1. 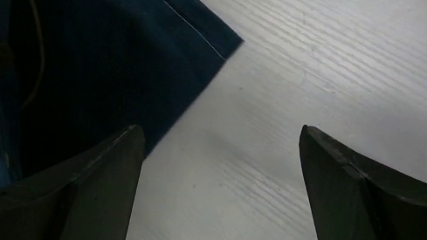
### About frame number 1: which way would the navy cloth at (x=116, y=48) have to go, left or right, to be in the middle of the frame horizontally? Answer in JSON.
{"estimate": "right"}

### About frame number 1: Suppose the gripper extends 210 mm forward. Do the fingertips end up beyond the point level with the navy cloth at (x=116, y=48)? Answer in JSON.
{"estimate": true}

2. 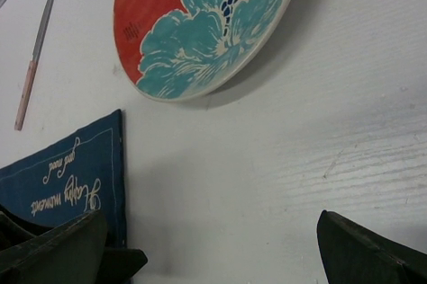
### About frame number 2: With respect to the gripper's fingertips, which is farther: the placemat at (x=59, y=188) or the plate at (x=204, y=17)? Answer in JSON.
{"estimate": "placemat"}

